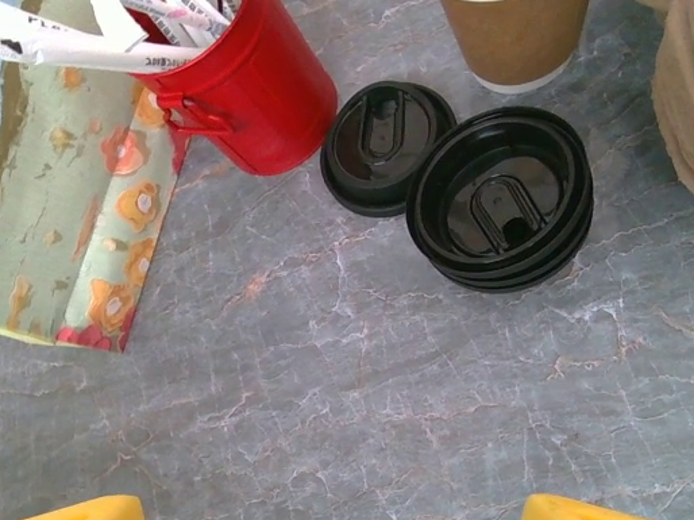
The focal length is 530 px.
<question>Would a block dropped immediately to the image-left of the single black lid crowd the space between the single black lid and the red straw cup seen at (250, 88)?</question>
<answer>yes</answer>
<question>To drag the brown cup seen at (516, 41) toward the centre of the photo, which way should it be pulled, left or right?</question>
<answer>left</answer>
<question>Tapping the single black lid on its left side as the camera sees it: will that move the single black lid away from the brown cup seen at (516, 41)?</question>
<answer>no</answer>
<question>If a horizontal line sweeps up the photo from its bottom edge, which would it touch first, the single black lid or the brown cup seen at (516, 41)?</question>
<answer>the single black lid</answer>
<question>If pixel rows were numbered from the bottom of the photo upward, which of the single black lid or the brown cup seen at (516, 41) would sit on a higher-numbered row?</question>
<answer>the brown cup</answer>
